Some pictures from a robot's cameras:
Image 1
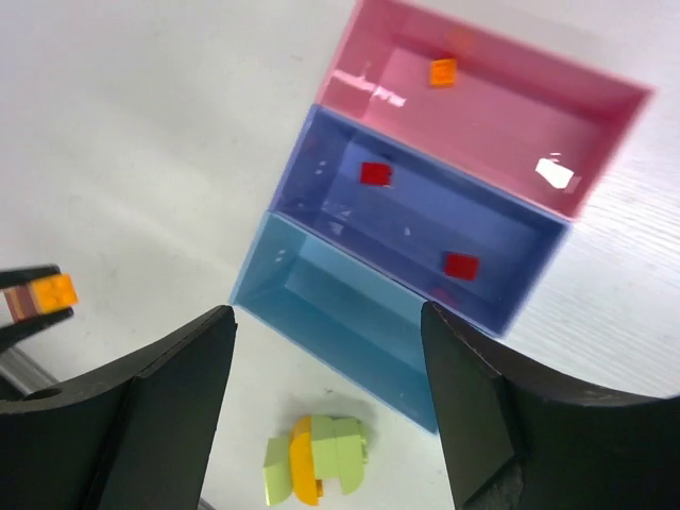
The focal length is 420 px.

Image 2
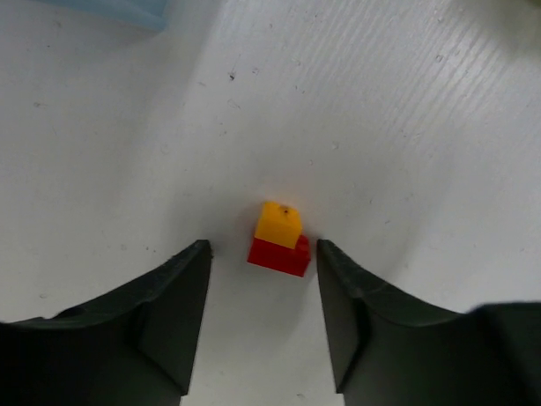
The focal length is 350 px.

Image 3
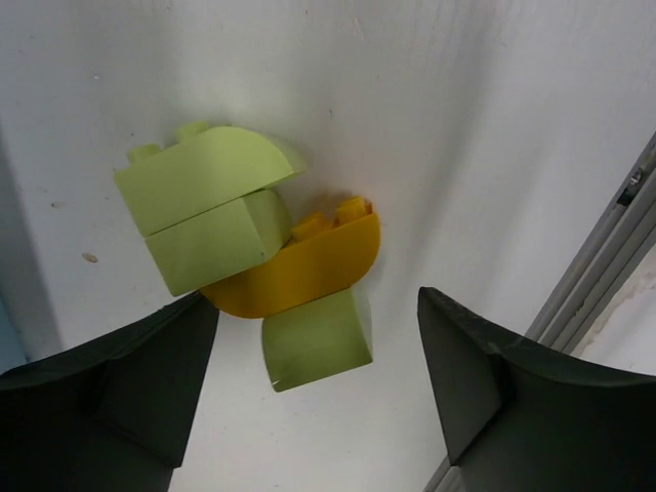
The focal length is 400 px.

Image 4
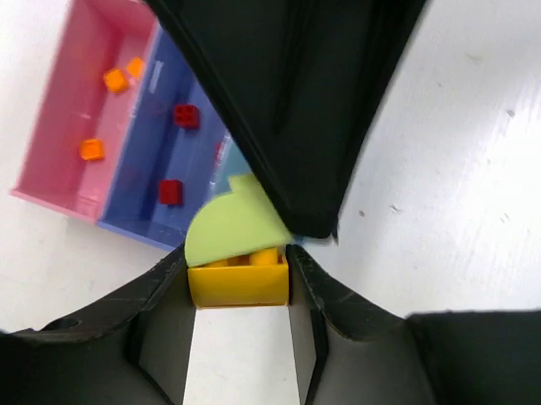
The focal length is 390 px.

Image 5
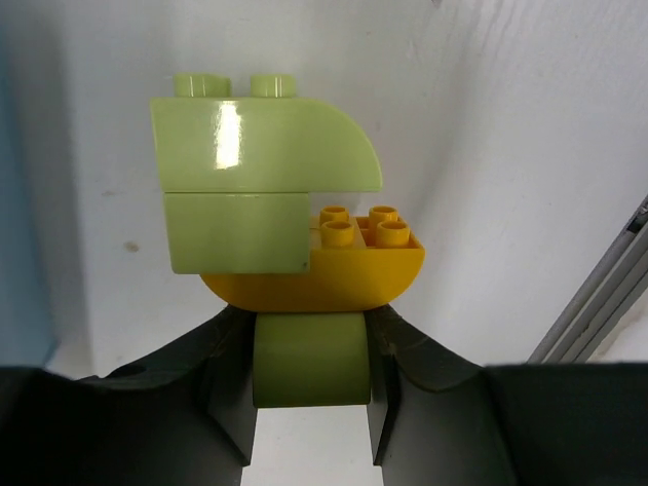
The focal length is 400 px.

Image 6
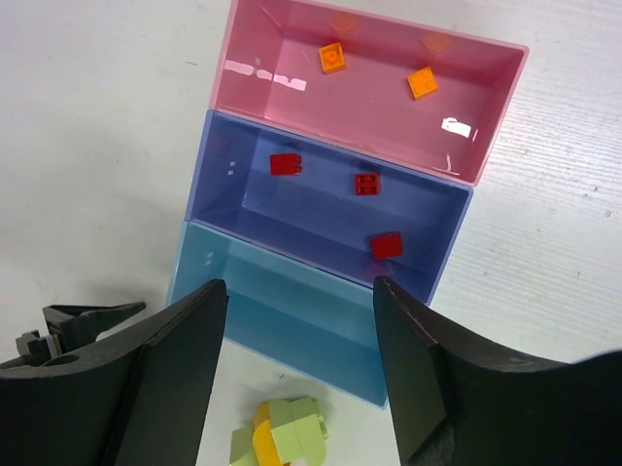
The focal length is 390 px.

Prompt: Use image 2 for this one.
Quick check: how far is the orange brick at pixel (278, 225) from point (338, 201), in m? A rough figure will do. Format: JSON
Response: {"value_m": 0.03}

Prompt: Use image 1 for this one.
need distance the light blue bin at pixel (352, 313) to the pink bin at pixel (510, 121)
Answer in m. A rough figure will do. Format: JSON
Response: {"value_m": 0.18}

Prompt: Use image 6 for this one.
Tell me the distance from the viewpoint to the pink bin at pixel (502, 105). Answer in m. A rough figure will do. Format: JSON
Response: {"value_m": 0.20}

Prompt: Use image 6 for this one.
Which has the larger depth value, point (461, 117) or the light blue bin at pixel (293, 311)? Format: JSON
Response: {"value": "light blue bin at pixel (293, 311)"}

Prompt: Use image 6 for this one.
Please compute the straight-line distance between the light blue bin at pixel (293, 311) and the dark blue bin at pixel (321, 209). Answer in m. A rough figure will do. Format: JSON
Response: {"value_m": 0.09}

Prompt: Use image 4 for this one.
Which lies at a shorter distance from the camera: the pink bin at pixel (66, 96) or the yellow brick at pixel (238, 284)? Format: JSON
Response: {"value": "yellow brick"}

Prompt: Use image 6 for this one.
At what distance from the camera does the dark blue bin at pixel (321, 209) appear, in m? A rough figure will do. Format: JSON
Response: {"value_m": 0.30}

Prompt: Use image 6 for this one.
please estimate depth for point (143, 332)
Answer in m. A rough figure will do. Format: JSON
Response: {"value_m": 0.09}

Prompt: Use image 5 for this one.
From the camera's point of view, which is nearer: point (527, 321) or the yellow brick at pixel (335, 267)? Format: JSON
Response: {"value": "yellow brick at pixel (335, 267)"}

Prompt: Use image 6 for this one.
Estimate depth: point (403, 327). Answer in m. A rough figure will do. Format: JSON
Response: {"value_m": 0.10}

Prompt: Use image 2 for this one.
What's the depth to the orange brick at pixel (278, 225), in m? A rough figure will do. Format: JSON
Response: {"value_m": 0.13}

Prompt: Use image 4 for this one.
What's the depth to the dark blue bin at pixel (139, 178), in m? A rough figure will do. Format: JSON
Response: {"value_m": 0.31}

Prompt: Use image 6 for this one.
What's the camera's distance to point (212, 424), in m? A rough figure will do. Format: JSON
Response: {"value_m": 0.37}

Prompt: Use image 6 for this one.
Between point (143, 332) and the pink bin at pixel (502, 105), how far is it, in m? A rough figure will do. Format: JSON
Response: {"value_m": 0.20}

